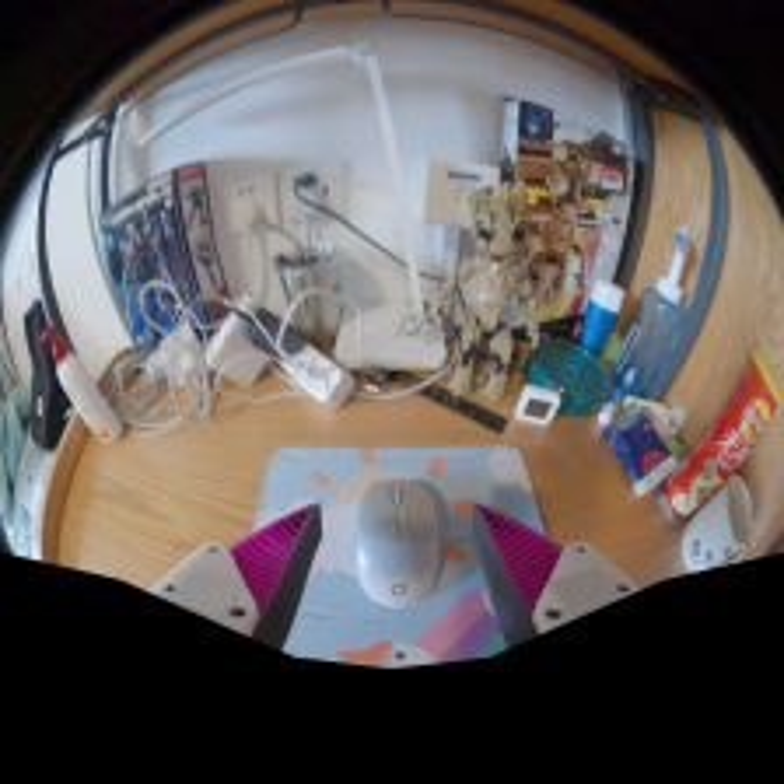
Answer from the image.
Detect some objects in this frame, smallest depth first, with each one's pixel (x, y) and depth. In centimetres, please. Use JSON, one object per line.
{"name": "blue mouse pad", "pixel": [334, 621], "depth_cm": 18.3}
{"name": "white computer mouse", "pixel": [400, 540], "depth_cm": 18.7}
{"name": "blue small box", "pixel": [635, 439], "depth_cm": 27.0}
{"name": "small white digital clock", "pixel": [537, 404], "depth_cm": 31.1}
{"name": "white power strip", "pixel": [320, 376], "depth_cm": 32.7}
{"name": "teal glass bowl", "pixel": [582, 383], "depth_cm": 33.8}
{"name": "white desk lamp", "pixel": [383, 341], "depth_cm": 39.6}

